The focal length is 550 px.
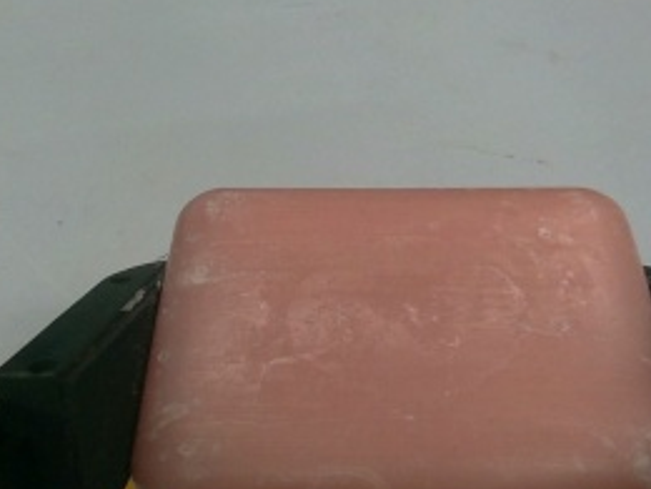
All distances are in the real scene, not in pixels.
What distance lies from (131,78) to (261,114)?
64 millimetres

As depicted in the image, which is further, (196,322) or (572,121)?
(572,121)

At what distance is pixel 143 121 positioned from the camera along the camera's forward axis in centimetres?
23.9

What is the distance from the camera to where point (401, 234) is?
0.272 ft

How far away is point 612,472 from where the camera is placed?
6.5cm

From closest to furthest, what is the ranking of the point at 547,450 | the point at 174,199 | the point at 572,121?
the point at 547,450 < the point at 174,199 < the point at 572,121

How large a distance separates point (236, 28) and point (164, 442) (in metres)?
0.243

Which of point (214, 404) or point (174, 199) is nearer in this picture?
point (214, 404)

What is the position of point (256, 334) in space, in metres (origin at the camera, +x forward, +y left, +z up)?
(0.076, 0.010, -0.013)

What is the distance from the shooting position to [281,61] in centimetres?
26.0

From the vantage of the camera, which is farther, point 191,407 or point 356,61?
point 356,61

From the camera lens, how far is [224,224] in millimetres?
85

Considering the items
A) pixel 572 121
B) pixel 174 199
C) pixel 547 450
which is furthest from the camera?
pixel 572 121

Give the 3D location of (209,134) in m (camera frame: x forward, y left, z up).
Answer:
(0.235, 0.050, 0.047)

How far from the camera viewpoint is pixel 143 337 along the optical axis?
8.0 centimetres

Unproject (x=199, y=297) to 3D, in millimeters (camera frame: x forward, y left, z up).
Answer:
(79, 18, -8)

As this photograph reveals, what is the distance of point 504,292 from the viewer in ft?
0.254

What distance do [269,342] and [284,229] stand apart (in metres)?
0.018

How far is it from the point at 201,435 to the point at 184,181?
166mm

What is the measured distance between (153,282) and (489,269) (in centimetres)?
5.2

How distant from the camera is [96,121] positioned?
0.782ft

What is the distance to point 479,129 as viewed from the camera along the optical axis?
240 mm

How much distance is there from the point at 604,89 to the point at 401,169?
113 millimetres
